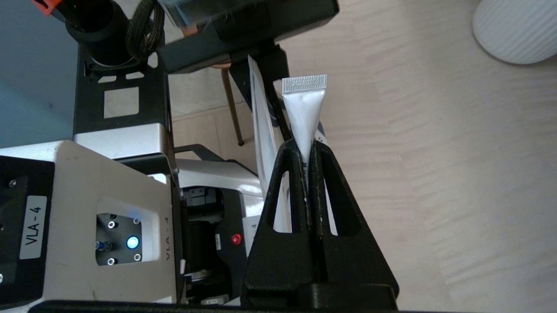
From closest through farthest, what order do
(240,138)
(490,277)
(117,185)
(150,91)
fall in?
1. (490,277)
2. (117,185)
3. (150,91)
4. (240,138)

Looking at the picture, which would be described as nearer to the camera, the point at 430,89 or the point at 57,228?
the point at 57,228

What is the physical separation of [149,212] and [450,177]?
1.149ft

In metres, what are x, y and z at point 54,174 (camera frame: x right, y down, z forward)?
(-0.160, 0.014, 0.197)

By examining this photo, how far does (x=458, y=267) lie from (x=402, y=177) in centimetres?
8.8

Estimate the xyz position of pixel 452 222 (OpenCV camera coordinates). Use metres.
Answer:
(0.153, 0.060, 0.246)

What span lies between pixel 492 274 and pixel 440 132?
132 mm

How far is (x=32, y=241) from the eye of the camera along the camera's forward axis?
6.91 inches

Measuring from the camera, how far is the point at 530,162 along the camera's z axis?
260 millimetres

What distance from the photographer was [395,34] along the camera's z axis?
1.017 ft

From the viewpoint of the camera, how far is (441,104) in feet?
0.924

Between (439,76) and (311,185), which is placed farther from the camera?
(439,76)

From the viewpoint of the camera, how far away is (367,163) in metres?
0.266

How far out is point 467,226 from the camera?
0.803ft

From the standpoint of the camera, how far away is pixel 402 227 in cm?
24.7

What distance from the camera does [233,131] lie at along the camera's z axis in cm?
115.3

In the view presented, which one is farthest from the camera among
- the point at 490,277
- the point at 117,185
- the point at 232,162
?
the point at 232,162

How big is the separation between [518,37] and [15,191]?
1.421 ft

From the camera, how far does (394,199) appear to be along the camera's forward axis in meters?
0.255

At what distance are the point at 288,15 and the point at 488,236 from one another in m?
0.247

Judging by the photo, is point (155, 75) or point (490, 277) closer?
point (490, 277)

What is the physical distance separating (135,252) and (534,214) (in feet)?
1.581

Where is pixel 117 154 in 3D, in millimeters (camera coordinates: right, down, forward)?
(-258, -2, 442)
